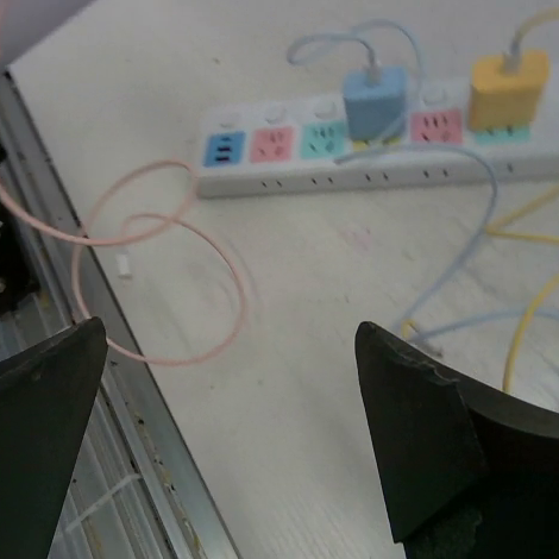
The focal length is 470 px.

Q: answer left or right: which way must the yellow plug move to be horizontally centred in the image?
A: Left.
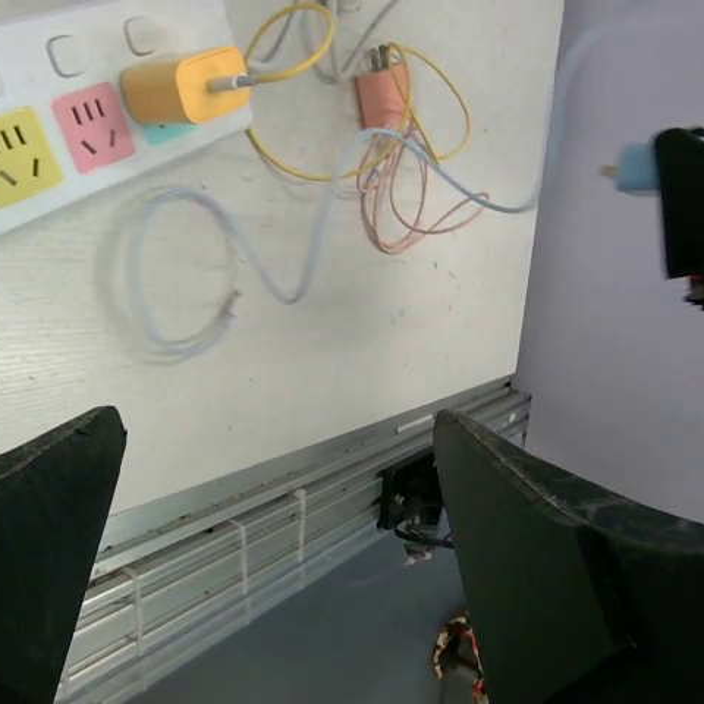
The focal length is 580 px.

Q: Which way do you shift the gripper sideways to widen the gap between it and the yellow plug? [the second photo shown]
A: Right.
